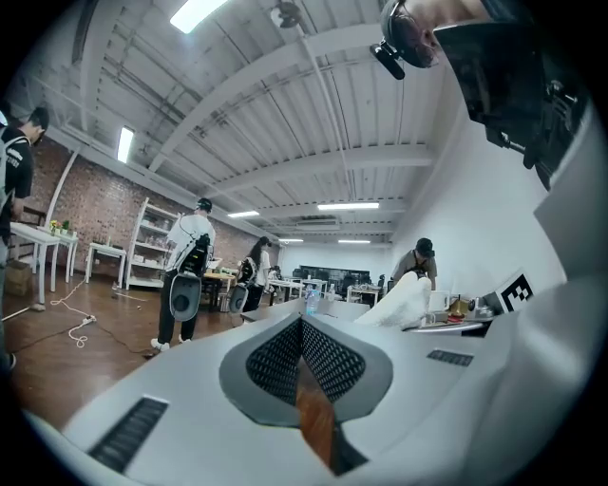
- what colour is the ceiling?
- white
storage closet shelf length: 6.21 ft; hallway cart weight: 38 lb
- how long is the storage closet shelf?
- the storage closet shelf is 6.21 ft long.
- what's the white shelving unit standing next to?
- the white shelving unit is standing next to the brick wall.
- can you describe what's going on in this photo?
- it's a fisheye view of a big workshop-like room with a white beamed ceiling and strip lights. several people wearing caps or gear are standing around at tables, and someone with a device on their head is leaning in at the top right. a gripper with dark textured pads fills the front of the view.
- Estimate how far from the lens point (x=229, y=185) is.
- about 2.96 meters
